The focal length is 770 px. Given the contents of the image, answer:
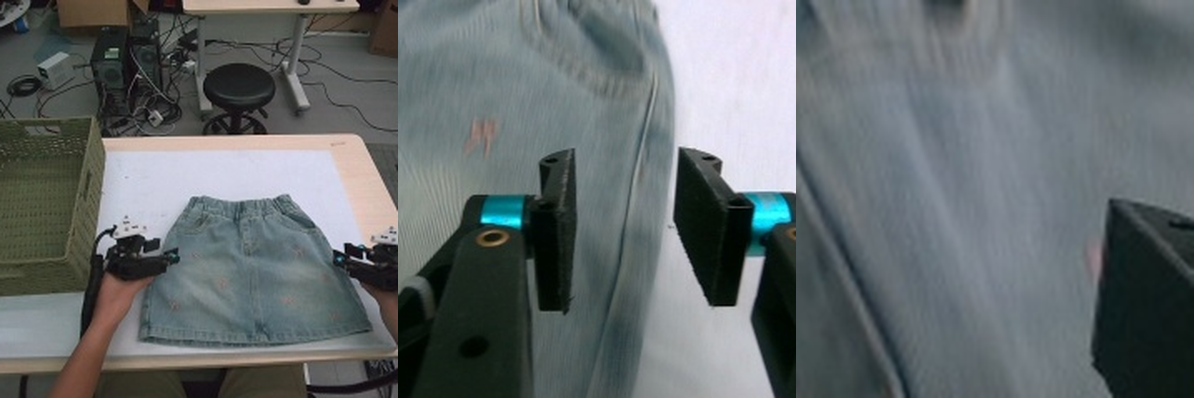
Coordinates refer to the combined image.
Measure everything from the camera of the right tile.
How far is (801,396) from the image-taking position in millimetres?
105

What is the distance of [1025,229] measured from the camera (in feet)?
0.524

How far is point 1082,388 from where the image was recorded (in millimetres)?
135

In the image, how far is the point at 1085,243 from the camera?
0.167 metres

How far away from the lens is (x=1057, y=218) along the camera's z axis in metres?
0.167

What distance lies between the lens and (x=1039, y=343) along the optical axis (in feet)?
0.452

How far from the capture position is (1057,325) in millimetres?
145
